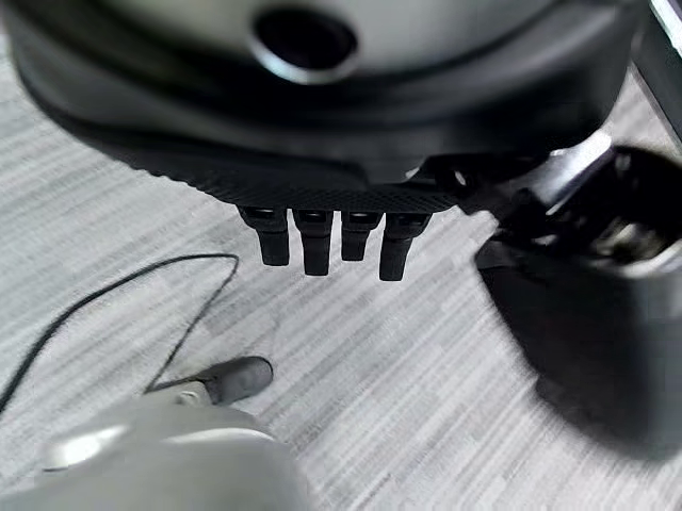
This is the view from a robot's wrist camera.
Which is at less depth: the surface at 232,301 or the surface at 394,192?
the surface at 394,192
Which one is closer to the lens, the surface at 485,449 or the surface at 605,294, in this image?
the surface at 605,294
Which one is closer to the lens, the surface at 555,101 or the surface at 499,212, in this image?
the surface at 555,101
Estimate how far the surface at 555,101 lies from the surface at 394,192 in the physical scene. Give it in millimetres.
39 mm
I want to know how far the surface at 637,53 is from the camera. Give it in millimetres.
1059 mm
Find the distance between the surface at 605,294 and the surface at 232,301. Give it in millimetres.
580 mm
